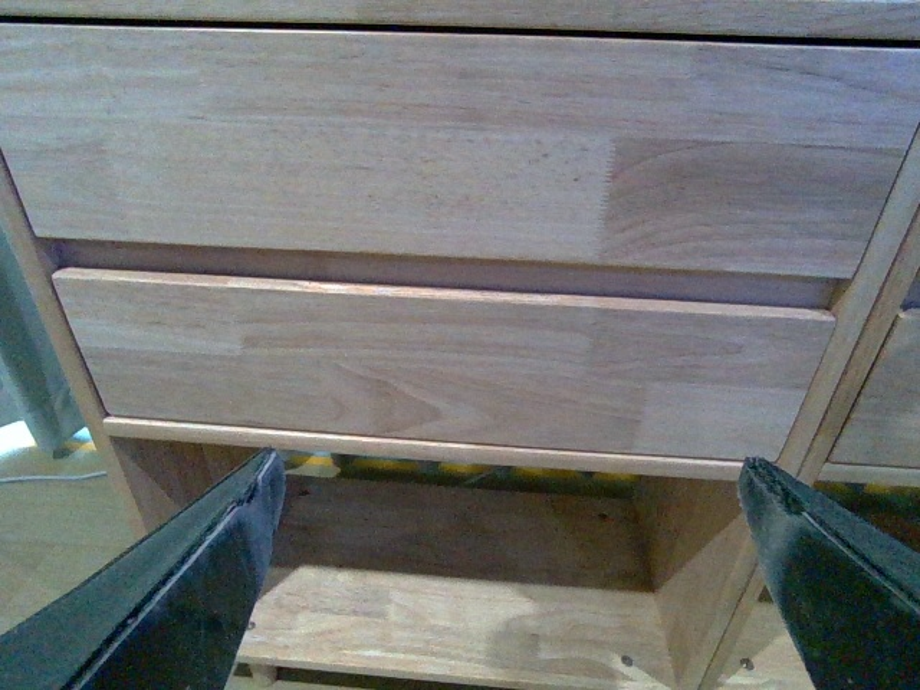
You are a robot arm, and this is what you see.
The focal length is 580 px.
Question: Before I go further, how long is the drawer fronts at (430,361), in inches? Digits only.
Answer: 21.3

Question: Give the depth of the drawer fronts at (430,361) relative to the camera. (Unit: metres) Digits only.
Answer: 0.419

